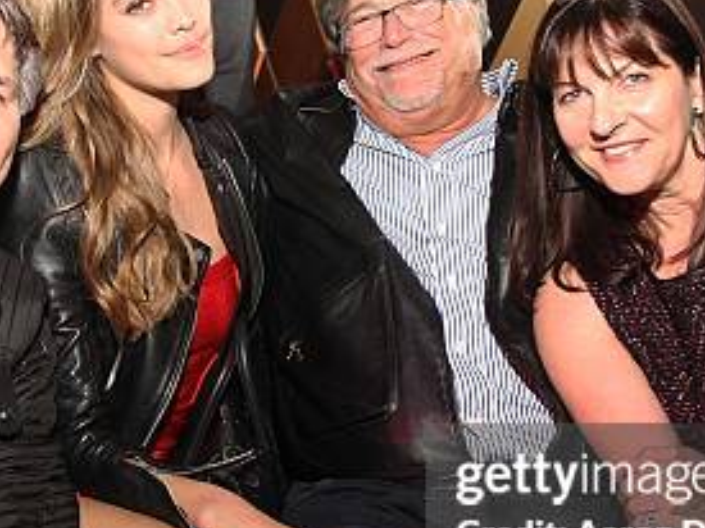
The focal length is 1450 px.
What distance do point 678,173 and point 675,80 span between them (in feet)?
0.45

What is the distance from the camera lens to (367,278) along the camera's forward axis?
2.15 m

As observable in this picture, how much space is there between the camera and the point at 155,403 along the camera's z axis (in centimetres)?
209

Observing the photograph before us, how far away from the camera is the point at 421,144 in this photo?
7.42 ft

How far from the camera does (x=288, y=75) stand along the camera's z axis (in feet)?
12.1

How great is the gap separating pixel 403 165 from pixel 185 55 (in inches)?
14.6

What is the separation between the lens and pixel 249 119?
7.79 ft

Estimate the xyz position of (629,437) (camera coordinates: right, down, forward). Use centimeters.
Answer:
(37, 23, 197)

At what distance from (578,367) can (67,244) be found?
74 cm

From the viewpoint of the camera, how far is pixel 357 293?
216cm

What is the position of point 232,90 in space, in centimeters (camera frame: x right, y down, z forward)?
(-23, -32, 272)

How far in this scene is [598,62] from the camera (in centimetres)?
195

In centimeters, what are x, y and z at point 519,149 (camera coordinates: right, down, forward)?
(24, -16, 210)

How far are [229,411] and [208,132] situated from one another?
0.45m

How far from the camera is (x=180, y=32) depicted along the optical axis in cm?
216

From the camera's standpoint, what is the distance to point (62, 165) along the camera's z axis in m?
2.10

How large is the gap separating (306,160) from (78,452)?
1.92ft

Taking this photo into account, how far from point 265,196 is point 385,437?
440 millimetres
